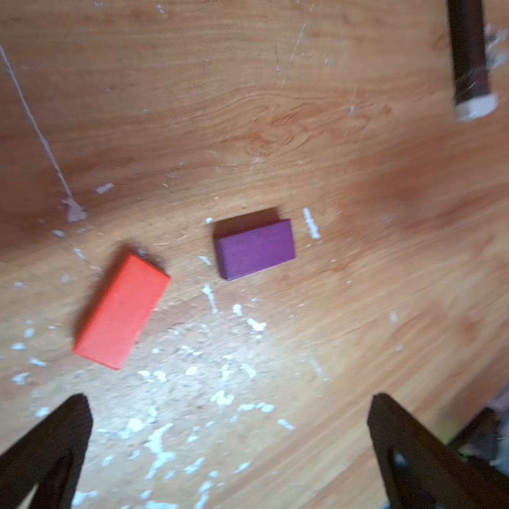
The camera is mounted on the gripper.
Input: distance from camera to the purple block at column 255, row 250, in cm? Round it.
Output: 20 cm
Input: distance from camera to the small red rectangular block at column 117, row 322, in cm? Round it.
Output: 17 cm
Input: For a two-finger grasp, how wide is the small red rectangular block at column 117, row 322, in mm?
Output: 29 mm
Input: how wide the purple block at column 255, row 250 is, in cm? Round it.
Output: 3 cm
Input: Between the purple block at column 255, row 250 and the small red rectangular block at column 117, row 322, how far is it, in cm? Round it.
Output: 10 cm
